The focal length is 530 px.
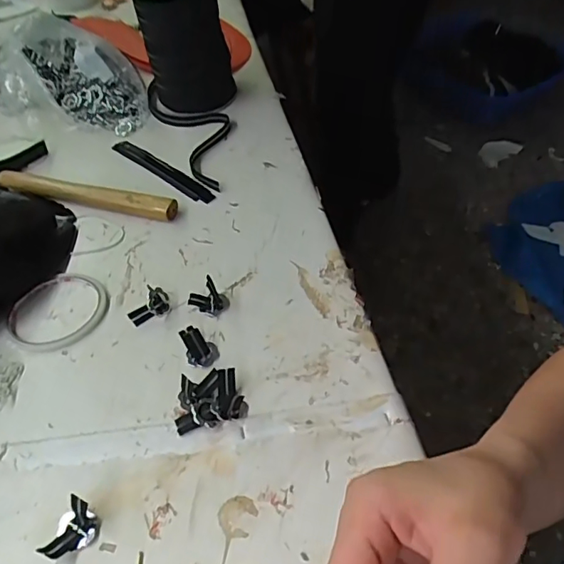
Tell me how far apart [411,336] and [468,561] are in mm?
1155

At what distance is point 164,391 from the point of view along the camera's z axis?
404 mm

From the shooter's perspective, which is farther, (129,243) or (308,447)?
(129,243)

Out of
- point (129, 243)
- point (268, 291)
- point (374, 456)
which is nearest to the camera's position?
point (374, 456)

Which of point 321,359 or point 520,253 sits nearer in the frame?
point 321,359

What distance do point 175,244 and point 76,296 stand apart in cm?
10.4

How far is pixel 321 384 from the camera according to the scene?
400 millimetres

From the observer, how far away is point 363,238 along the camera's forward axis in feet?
4.89

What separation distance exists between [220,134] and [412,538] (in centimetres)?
52.2

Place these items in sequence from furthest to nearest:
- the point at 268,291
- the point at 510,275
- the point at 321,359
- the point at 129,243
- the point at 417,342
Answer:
the point at 510,275, the point at 417,342, the point at 129,243, the point at 268,291, the point at 321,359

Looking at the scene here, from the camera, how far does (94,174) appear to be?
0.63m

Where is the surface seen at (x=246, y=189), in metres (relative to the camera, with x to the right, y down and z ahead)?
(-0.038, -0.099, 0.563)

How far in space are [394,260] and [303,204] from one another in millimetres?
1025

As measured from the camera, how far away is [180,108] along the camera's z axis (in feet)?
2.25

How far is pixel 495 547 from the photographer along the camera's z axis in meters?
0.19

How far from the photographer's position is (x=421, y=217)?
5.033ft

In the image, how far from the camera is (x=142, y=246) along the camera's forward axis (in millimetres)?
515

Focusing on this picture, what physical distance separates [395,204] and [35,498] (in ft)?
4.30

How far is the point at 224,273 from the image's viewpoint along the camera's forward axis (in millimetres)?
484

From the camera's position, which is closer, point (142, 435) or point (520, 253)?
point (142, 435)

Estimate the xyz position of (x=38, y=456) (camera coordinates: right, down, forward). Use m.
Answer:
(-0.173, 0.124, 0.374)

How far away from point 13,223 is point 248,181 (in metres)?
0.24

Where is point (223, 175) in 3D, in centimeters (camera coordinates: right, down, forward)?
(-6.4, -11.6, 57.5)
